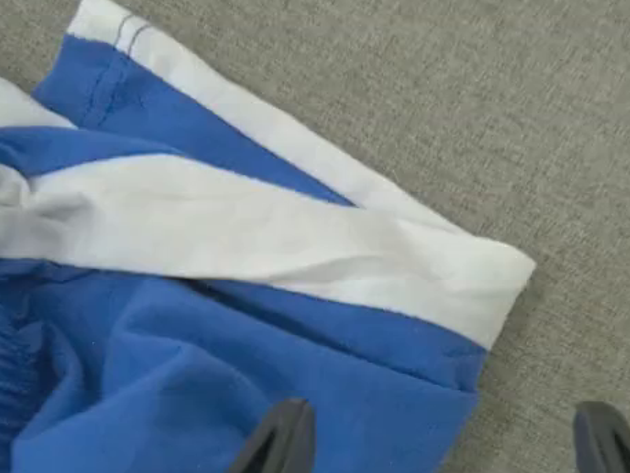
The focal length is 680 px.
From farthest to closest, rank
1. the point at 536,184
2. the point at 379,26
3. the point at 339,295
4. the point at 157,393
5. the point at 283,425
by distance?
the point at 379,26 > the point at 536,184 > the point at 339,295 > the point at 157,393 > the point at 283,425

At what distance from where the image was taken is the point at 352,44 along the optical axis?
21.2cm

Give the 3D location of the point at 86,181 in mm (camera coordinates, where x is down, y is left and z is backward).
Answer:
(-12, 53, -177)

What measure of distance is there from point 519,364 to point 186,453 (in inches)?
3.49

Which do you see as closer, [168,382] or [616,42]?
[168,382]

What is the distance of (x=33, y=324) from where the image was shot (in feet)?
0.560

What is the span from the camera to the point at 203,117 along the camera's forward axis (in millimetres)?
204

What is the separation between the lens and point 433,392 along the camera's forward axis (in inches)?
6.04

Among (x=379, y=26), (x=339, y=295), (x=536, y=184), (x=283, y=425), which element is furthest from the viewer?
(x=379, y=26)

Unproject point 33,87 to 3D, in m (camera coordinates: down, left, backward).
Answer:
(-0.043, 0.081, -0.224)

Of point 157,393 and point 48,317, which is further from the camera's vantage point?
point 48,317

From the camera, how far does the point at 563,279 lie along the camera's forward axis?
17.9 centimetres

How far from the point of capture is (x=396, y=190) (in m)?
0.189

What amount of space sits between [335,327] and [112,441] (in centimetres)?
5.4

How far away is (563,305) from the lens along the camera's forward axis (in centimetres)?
17.7

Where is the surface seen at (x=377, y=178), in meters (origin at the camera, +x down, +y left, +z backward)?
(-0.016, -0.017, -0.191)

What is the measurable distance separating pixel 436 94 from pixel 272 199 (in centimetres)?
6.4

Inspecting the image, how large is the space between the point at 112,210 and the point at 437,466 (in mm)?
99

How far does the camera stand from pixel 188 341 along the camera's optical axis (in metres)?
0.156

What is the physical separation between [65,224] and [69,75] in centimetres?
5.7

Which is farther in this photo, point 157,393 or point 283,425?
point 157,393

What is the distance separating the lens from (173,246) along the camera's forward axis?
6.66 inches

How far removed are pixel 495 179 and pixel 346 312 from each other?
0.205 ft
